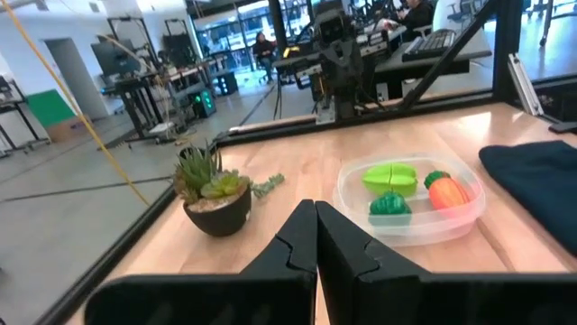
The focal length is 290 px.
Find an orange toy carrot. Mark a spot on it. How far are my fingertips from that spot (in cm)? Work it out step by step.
Where the fingertips would meet: pixel (318, 216), depth ≈ 11.0 cm
Orange toy carrot: pixel (447, 193), depth ≈ 35.6 cm
Ahead = object depth - fingertip depth = 35.6 - 11.0 = 24.6 cm
Right of the fingertips ≈ 18.2 cm
Down from the fingertips ≈ 1.5 cm
Distance = √(ahead² + right² + down²) = √(24.6² + 18.2² + 1.5²) = 30.6 cm
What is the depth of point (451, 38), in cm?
109.0
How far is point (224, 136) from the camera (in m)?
0.853
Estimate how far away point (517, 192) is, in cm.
36.6
